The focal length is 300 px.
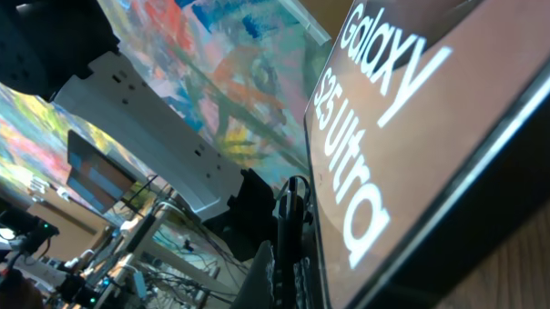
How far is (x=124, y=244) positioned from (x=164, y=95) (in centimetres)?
85.3

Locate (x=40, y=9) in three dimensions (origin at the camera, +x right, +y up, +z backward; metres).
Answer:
(-0.189, 0.117, -0.239)

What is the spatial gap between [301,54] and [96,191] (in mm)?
1721

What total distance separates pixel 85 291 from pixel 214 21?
122.6 cm

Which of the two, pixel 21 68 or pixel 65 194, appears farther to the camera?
pixel 65 194

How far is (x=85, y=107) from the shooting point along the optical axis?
0.262 metres

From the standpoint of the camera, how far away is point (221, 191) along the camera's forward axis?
1.082 feet

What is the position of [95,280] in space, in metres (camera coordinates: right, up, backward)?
(-0.892, -0.627, -1.466)

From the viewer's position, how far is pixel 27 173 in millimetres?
3187

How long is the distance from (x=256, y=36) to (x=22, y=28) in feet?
2.256

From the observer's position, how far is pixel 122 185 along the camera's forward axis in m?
1.639

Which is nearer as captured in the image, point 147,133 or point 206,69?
point 147,133

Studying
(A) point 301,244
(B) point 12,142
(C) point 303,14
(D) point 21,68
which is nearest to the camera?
(A) point 301,244

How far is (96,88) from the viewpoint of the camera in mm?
260

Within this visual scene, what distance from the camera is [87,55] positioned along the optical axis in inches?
10.28

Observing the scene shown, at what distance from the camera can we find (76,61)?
0.829 ft

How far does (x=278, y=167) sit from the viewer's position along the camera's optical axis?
1.292 m

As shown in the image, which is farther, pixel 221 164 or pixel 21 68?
pixel 221 164

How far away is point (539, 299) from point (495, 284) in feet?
0.094

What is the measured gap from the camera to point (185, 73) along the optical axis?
1.093 metres

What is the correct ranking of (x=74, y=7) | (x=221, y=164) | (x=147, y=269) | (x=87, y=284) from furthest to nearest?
1. (x=147, y=269)
2. (x=87, y=284)
3. (x=221, y=164)
4. (x=74, y=7)

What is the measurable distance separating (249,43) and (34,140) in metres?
2.401

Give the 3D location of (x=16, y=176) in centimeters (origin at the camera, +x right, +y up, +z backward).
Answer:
(-312.2, -27.0, -358.5)
